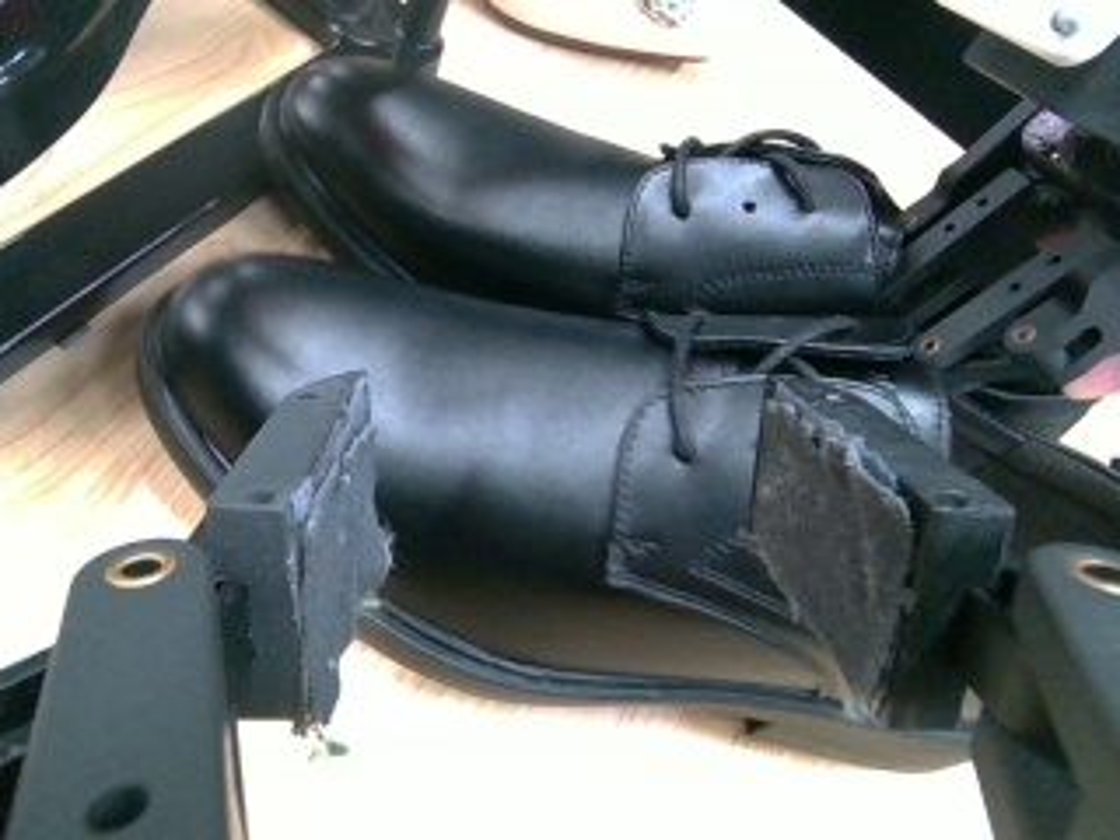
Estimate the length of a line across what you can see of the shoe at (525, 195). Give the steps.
Actual size ≈ 20.0 cm
Opposite edges: (265, 149), (892, 261)
Size in pixels = sqrt((892 - 265)^2 + (261 - 149)^2) = 637 px
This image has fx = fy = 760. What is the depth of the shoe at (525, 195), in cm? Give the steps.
Distance from the camera = focal length * actual size / size in pixels = 760 * 20.0 / 637 = 23.9 cm
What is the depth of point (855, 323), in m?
0.205
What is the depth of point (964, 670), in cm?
7.4
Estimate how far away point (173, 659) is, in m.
0.058
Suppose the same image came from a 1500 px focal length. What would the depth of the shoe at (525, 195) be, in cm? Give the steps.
Distance from the camera = focal length * actual size / size in pixels = 1500 * 20.0 / 637 = 47.1 cm
